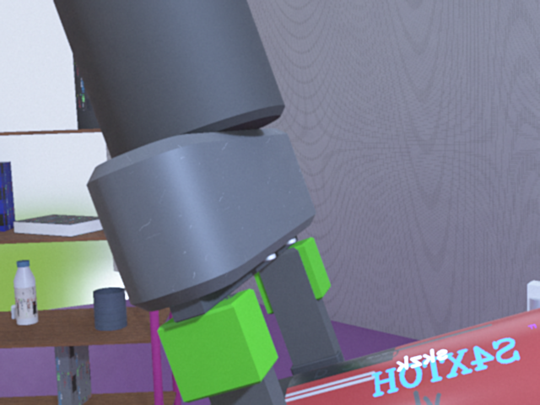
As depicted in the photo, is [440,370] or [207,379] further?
[440,370]

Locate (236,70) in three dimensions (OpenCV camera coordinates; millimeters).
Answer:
(-12, -48, 250)

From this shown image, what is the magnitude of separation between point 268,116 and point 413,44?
341.3 cm

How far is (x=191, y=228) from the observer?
0.21m

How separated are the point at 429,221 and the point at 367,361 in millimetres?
3375

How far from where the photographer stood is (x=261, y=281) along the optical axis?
0.32m

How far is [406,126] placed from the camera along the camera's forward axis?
3588 mm

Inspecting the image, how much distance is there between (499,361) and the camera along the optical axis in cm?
23.9

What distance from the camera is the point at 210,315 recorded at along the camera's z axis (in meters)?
0.22

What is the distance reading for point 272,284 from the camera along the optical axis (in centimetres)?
32.2

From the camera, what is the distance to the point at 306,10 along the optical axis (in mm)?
3971

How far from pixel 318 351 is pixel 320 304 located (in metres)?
0.02

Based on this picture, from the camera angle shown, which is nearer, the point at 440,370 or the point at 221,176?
the point at 221,176

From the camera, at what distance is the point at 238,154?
0.25 metres

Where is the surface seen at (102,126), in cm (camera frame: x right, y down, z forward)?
(-6.4, -2.9, 26.4)

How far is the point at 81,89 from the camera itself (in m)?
1.50

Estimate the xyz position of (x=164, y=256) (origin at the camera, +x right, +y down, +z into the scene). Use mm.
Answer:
(-32, 16, 209)

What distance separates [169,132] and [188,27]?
0.04 m

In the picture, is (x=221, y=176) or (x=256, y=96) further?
(x=256, y=96)

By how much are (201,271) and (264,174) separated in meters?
0.07
